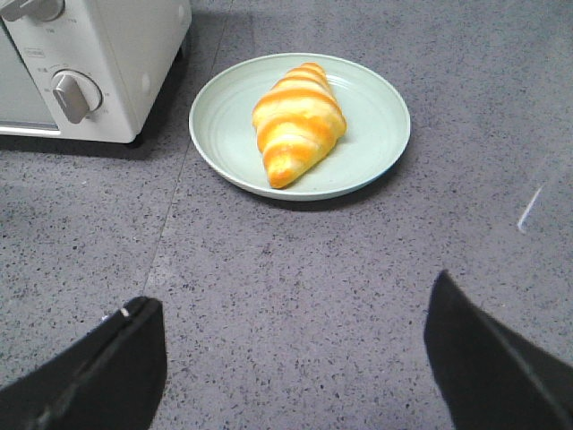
The side-to-side move that centers the gripper on the plate seen at x=374, y=141 is 7.8 cm to the right.
The gripper's remaining advance to be level with the bread seen at x=299, y=123 is 26.6 cm.
Measured against the claw, the white appliance seen at x=86, y=63 lies left.
The side offset from the fingertips to the bread seen at x=299, y=123 works out to 0.8 cm to the right.
Along the gripper's pointing direction, the plate seen at x=374, y=141 lies ahead of the fingertips by 30.2 cm.
In the gripper's forward direction, the gap from the tips to the white appliance seen at x=86, y=63 measures 22.8 cm.
